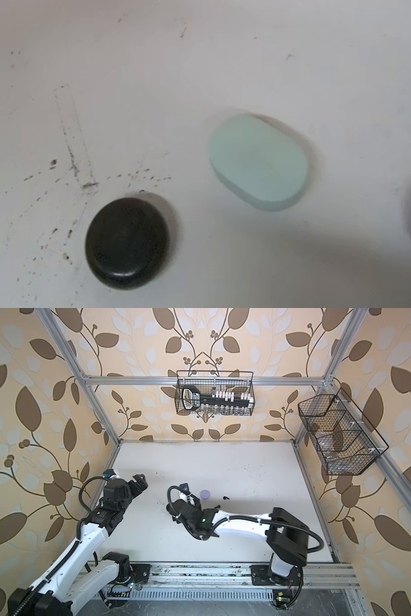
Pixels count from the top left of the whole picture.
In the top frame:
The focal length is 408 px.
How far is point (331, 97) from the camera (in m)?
0.27
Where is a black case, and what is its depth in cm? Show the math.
Location: (128, 242)
Edge pixels: (84, 243), (170, 243)
Size in pixels = 170 - 84 = 86 px
Real size ≈ 4.9 cm
Distance = focal length * real size / size in pixels = 408 * 4.9 / 86 = 23.2 cm
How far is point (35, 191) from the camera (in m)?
0.28
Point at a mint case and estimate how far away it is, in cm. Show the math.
Location: (259, 162)
Edge pixels: (215, 128), (302, 193)
Size in pixels = sqrt((302 - 215)^2 + (193 - 128)^2) = 109 px
Real size ≈ 6.0 cm
Distance = focal length * real size / size in pixels = 408 * 6.0 / 109 = 22.5 cm
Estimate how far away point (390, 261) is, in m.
0.22
